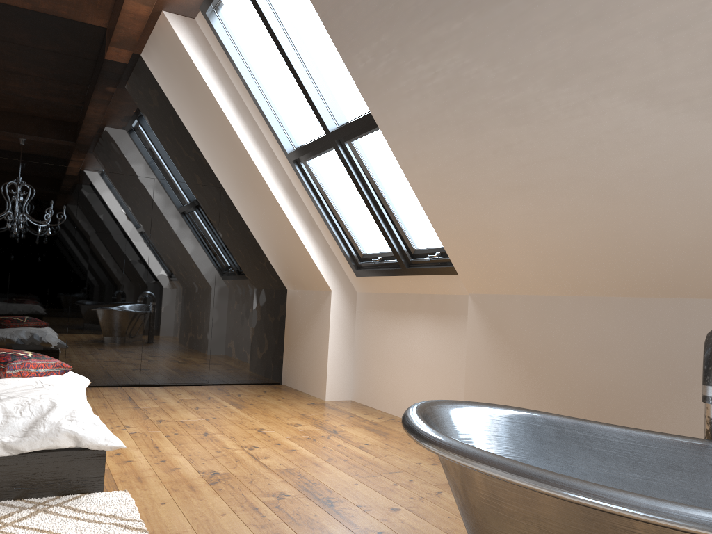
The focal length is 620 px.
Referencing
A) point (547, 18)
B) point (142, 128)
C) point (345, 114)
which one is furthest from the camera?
point (142, 128)

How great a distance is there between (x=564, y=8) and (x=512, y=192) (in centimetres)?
98

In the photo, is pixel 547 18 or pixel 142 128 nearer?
pixel 547 18

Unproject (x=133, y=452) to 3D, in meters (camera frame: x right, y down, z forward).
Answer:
(-1.25, 1.04, 3.47)

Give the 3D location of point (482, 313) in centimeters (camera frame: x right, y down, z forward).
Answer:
(77, 29, 376)

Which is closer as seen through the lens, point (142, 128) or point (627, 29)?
point (627, 29)

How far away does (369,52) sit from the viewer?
3283mm

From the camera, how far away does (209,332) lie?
20.4 feet

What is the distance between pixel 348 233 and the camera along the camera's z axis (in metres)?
5.38

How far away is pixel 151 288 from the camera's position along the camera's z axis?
5.95 metres

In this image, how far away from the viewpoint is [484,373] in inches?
146

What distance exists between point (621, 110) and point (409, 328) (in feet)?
9.45

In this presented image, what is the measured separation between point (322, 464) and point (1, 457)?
62.2 inches

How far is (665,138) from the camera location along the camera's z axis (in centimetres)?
226

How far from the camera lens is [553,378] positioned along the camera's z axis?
322 centimetres

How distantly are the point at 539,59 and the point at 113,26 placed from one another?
409 cm

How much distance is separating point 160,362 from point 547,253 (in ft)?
13.7

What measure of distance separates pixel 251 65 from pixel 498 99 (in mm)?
2774

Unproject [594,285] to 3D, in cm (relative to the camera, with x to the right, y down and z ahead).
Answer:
(115, 9, 298)

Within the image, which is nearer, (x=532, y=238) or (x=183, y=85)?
(x=532, y=238)

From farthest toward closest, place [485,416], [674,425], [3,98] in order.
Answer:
[3,98] → [674,425] → [485,416]

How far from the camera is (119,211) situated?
5832mm

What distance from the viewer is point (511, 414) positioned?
208 centimetres
